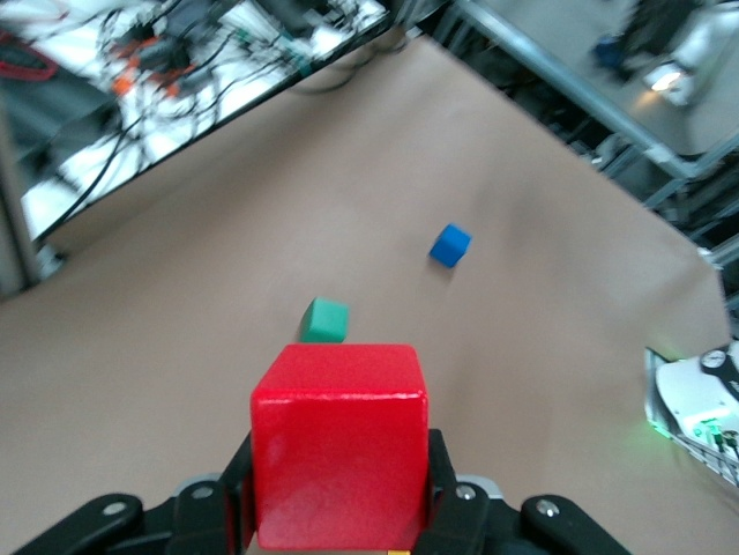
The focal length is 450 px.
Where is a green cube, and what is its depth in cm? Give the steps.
Location: (327, 317)
Opposite edges: (304, 319), (347, 323)
Apparent size = √((347 − 304)² + (323 − 319)²) = 43 px
True size ≈ 5.5 cm
Depth = focal length × true size ÷ apparent size = 450 × 5.5 ÷ 43 = 57.6 cm
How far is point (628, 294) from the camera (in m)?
1.059
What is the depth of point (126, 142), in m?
0.668
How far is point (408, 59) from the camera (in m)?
1.234
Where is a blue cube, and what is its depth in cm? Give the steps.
Location: (450, 248)
Opposite edges: (440, 262), (461, 231)
Apparent size = √((461 − 440)² + (262 − 231)²) = 37 px
True size ≈ 6.9 cm
Depth = focal length × true size ÷ apparent size = 450 × 6.9 ÷ 37 = 83.9 cm
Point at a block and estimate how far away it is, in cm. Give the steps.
Location: (340, 411)
Opposite edges: (252, 446), (427, 446)
Apparent size = 427 − 252 = 175 px
True size ≈ 4.9 cm
Depth = focal length × true size ÷ apparent size = 450 × 4.9 ÷ 175 = 12.6 cm
